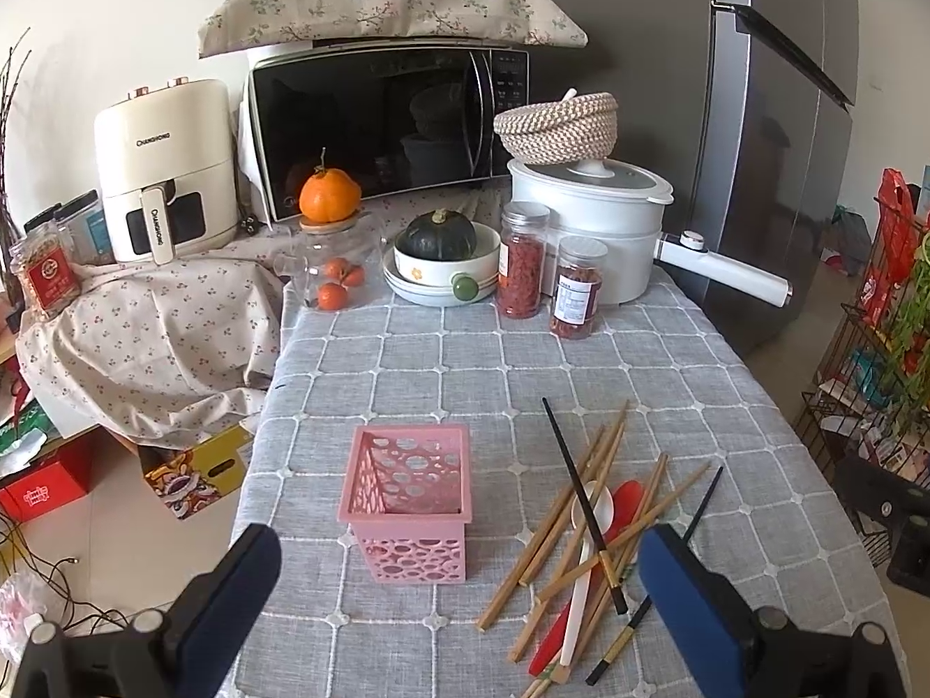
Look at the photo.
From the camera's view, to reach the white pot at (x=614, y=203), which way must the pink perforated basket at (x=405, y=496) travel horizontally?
right

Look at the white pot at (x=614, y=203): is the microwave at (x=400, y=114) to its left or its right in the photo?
left

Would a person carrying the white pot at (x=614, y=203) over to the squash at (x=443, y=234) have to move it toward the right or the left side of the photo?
left

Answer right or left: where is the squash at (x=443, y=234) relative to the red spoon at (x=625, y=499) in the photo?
left

